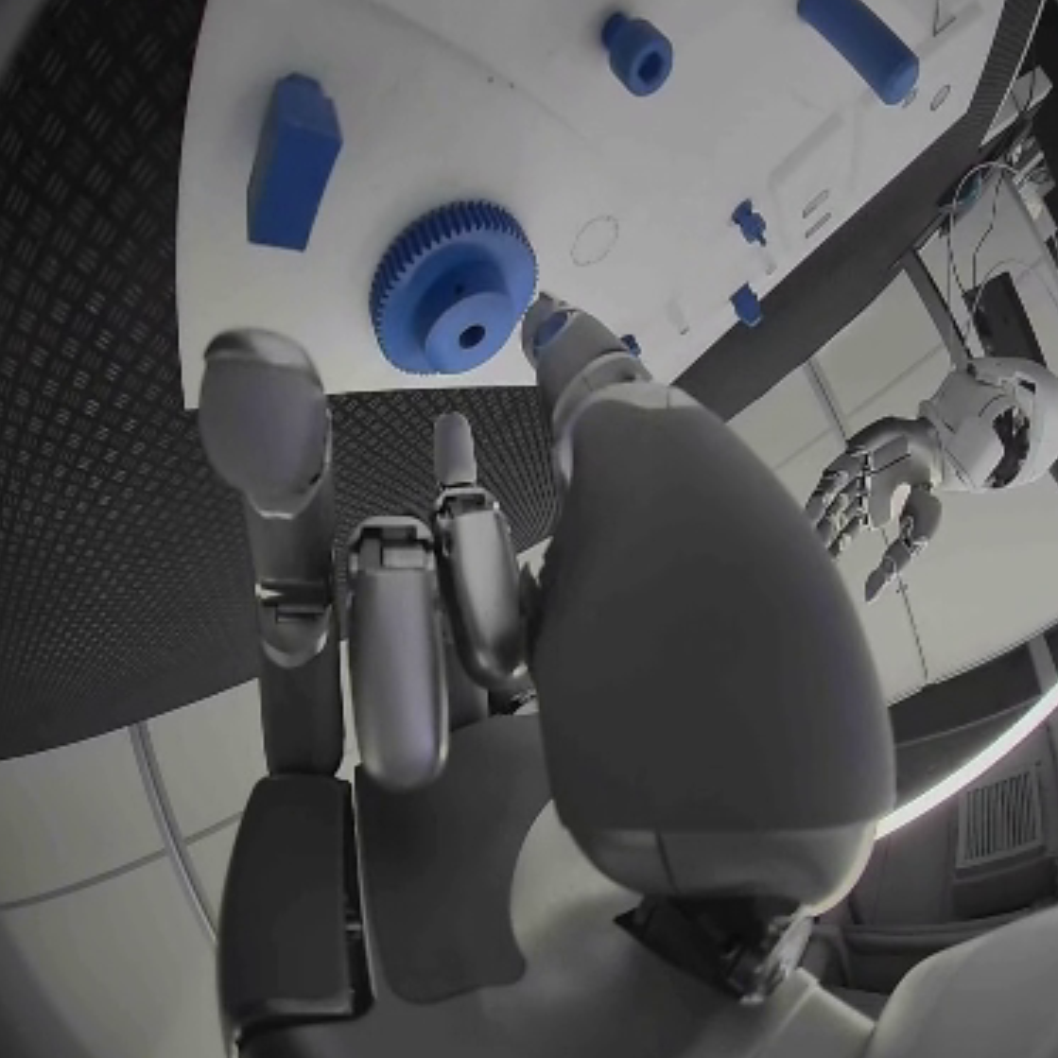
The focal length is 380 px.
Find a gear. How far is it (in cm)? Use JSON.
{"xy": [455, 282], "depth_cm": 11.1}
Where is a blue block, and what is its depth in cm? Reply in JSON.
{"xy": [296, 163], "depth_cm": 4.9}
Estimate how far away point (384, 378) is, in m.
0.155
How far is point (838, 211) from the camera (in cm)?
22.3
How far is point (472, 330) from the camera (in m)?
0.133
